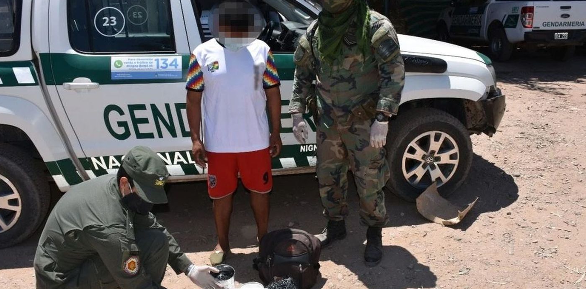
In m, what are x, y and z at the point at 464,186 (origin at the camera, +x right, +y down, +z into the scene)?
(1.51, 0.37, 5.10)

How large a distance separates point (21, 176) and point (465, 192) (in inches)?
139

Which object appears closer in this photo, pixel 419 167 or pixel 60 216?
pixel 60 216

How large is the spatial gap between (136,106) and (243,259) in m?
1.29

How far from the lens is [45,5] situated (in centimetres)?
383

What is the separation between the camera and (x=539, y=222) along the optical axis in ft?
14.6

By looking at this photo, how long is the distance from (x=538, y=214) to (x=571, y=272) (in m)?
0.85

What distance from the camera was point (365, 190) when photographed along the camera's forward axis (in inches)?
150

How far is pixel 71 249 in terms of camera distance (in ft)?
8.91

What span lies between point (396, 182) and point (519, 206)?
1072mm

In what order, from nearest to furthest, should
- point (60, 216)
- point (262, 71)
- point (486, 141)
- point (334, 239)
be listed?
point (60, 216), point (262, 71), point (334, 239), point (486, 141)

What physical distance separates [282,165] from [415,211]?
1.20 m

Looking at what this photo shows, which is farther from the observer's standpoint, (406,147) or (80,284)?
(406,147)

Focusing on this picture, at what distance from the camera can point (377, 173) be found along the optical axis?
3.79 m

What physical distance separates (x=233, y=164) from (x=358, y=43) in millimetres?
1098

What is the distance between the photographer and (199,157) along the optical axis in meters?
3.68

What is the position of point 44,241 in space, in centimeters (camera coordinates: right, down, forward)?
(-120, 47, 280)

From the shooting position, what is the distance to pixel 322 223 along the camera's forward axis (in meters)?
4.59

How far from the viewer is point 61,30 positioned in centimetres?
387

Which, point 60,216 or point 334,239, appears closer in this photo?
point 60,216

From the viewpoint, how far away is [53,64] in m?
3.86

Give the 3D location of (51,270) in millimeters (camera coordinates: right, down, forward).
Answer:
(-1157, 606, 2782)

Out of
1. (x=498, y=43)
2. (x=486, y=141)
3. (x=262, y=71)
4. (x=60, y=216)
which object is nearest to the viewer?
(x=60, y=216)
